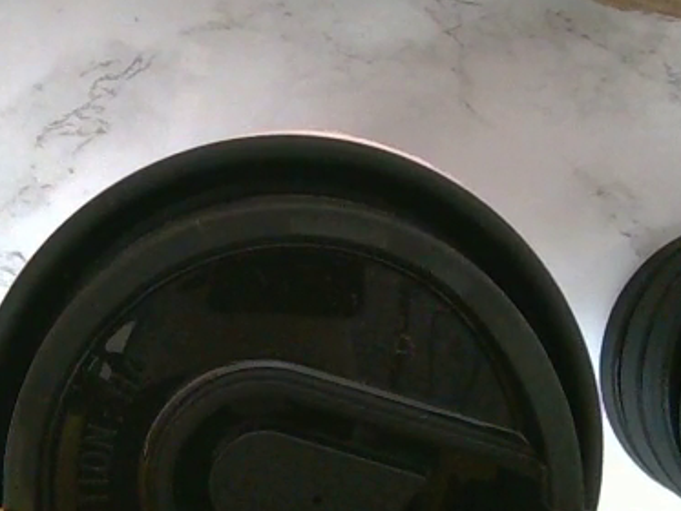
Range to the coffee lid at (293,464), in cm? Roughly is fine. 9 centimeters or so.
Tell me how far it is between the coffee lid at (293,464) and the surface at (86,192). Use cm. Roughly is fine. I get 15 centimeters.
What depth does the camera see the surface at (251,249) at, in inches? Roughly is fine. The surface at (251,249) sits about 3 inches away.
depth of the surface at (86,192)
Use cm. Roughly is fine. 21 centimeters.
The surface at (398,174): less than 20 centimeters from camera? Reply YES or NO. YES
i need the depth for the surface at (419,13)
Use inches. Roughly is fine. 9 inches from the camera.
